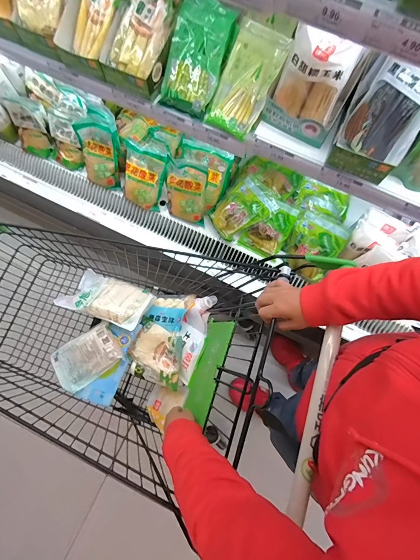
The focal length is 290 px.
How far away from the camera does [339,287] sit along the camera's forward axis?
0.454 metres

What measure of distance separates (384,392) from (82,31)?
3.217ft

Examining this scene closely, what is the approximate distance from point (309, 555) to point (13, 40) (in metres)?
1.162

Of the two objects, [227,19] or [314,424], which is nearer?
[314,424]

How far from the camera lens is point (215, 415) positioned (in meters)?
1.038

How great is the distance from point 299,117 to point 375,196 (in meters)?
0.257

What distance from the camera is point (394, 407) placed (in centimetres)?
26.7

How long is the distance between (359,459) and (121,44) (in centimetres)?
91.3

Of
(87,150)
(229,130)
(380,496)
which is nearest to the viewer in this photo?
(380,496)

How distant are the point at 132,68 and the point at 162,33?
10.7 cm

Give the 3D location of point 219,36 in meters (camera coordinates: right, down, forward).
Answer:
(0.022, -0.561, 0.675)

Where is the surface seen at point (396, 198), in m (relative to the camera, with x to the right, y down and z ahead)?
(0.427, -0.187, 0.671)

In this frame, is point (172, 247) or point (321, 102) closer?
point (321, 102)

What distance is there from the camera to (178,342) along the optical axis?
2.847 ft

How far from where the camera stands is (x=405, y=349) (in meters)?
0.319

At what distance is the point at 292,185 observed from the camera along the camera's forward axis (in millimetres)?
1040

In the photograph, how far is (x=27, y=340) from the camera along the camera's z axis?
91.4 cm

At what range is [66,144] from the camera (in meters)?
1.025

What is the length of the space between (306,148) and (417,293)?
18.27 inches

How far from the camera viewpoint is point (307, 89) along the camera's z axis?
0.600 meters

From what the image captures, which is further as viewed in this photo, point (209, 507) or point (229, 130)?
point (229, 130)

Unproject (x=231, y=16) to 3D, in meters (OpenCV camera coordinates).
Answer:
(0.048, -0.590, 0.655)

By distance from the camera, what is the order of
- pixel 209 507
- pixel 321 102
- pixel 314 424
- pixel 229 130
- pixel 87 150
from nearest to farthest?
pixel 209 507
pixel 314 424
pixel 321 102
pixel 229 130
pixel 87 150
